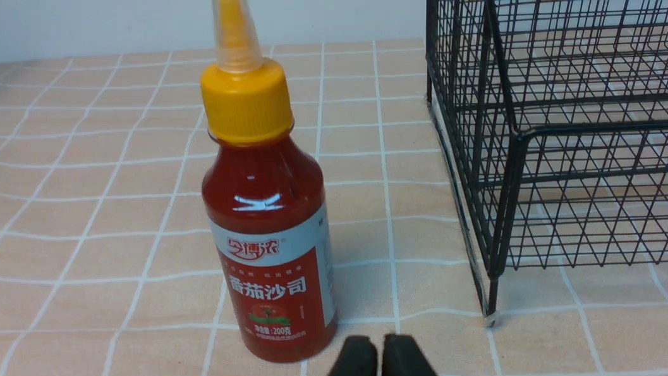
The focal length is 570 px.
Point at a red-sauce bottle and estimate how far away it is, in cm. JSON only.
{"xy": [270, 228], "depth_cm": 22.2}
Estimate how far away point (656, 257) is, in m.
0.323
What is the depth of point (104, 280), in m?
0.325
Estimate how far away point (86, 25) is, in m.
0.529
